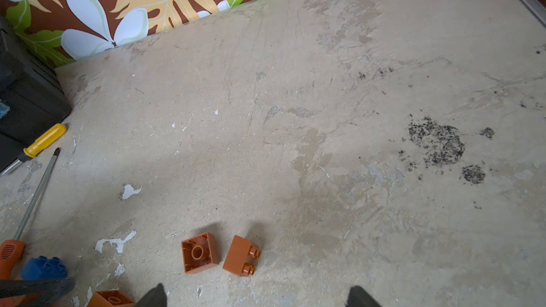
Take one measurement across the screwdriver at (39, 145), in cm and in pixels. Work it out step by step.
True size ≈ 14.2 cm
Edges: (2, 174), (64, 126)
Apparent size = √((64 − 2)² + (174 − 126)²) = 78 px
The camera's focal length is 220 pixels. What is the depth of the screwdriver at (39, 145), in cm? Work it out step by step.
Depth = focal length × true size / apparent size = 220 × 14.2 / 78 = 40.1 cm
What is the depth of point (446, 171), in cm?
22.4
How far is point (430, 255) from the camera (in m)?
0.201
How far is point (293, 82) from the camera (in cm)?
31.6
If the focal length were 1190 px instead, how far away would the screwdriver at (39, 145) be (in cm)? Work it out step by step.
Depth = focal length × true size / apparent size = 1190 × 14.2 / 78 = 216.6 cm
